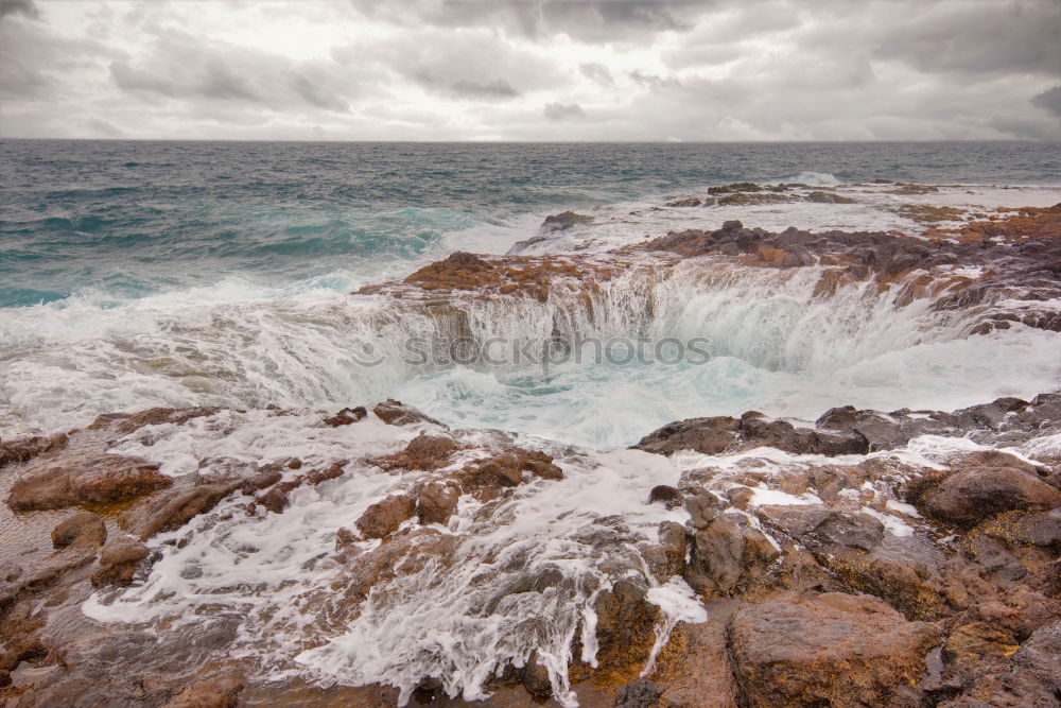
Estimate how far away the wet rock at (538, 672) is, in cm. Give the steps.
Endpoints: (532, 651), (547, 699)
Actual size ≈ 38.4 cm
Apparent size = √((547 - 532)² + (699 - 651)²) = 50 px
Focal length ≈ 510 px
Distance from the camera = focal length · actual size / apparent size = 510 · 38.4 / 50 = 391.7 cm
